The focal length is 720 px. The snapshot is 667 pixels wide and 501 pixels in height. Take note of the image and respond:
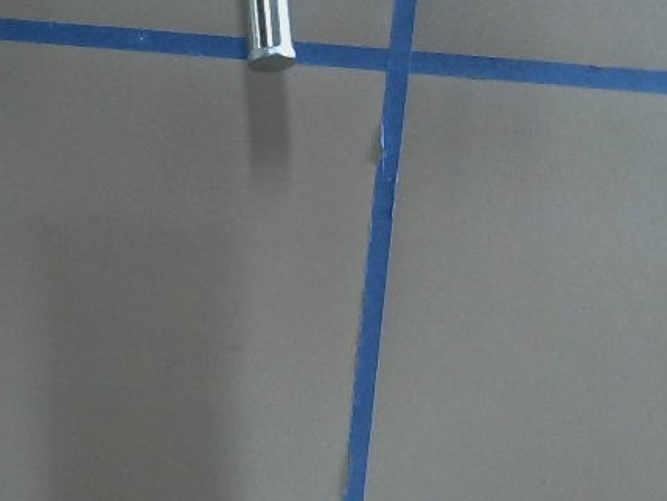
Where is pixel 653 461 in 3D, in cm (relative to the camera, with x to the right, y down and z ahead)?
(14.7, 9.8, 34.2)

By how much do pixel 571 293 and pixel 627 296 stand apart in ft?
0.08

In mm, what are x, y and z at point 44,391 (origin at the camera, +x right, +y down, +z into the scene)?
(-138, 67, 333)

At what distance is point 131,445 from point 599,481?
0.722ft

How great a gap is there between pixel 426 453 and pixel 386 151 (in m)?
0.14

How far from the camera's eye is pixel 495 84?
33.5cm

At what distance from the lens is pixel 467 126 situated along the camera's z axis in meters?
0.34

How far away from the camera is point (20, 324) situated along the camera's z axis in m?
0.33

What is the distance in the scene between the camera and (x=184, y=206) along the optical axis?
0.33 m

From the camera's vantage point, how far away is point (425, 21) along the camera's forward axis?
1.092 feet

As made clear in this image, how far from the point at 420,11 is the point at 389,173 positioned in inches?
2.90

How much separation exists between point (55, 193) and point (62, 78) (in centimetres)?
5.4

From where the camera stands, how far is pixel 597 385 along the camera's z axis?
1.117 feet

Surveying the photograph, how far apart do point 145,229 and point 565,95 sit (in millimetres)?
201

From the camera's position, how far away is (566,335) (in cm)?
33.9

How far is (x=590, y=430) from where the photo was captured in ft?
1.12

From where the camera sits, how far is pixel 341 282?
0.34 meters

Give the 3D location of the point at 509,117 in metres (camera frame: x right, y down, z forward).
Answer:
(0.079, -0.060, 0.336)
